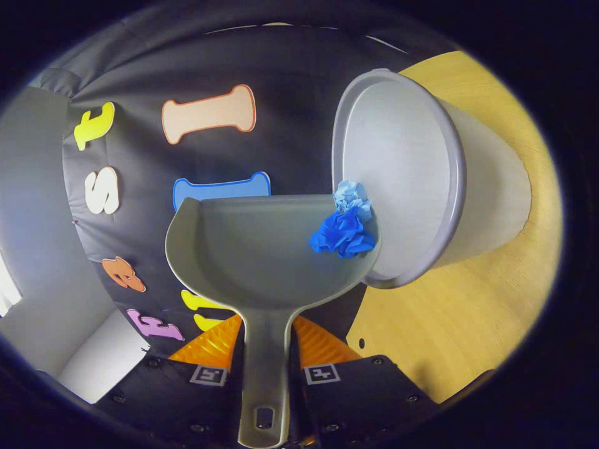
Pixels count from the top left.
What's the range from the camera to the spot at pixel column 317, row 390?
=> 56 mm
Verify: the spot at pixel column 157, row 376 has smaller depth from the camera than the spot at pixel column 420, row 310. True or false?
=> true
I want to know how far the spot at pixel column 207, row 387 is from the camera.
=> 50 mm
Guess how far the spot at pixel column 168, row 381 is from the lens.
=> 45 mm
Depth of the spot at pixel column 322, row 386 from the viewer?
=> 58 mm
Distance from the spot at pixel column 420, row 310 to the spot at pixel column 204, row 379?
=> 461 mm
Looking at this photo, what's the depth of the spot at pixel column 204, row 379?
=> 55 mm
